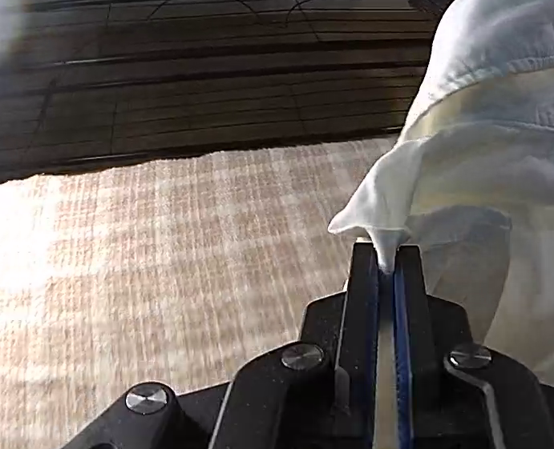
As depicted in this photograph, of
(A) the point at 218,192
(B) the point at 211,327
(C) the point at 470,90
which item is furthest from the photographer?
(A) the point at 218,192

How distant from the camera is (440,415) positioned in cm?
7.5

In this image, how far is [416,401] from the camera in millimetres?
78

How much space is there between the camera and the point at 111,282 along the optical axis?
0.324 metres

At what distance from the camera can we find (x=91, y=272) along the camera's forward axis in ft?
1.077

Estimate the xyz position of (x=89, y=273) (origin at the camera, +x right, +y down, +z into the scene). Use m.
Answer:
(-0.132, 0.037, 0.328)

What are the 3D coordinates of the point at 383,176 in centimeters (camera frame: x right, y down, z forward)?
(3.1, -1.4, 14.2)

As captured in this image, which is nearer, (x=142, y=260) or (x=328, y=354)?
(x=328, y=354)

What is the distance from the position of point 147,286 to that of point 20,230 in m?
0.124

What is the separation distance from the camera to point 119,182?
1.273 ft

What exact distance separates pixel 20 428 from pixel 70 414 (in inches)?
1.44

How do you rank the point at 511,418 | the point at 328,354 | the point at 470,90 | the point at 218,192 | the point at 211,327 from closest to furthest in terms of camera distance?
1. the point at 511,418
2. the point at 328,354
3. the point at 470,90
4. the point at 211,327
5. the point at 218,192

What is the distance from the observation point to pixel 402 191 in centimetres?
14.0

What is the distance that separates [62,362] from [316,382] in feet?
0.832

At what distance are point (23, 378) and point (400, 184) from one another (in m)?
0.265

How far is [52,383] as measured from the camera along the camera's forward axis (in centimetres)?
27.3

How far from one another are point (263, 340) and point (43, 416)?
0.148 metres

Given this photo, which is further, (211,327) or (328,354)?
(211,327)

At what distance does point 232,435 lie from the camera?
7.0 cm

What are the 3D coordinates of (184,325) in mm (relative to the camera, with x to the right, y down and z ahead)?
(-59, 64, 303)

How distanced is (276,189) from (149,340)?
0.526 ft

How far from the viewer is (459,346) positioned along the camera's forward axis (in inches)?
3.40

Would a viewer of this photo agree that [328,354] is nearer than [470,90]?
Yes
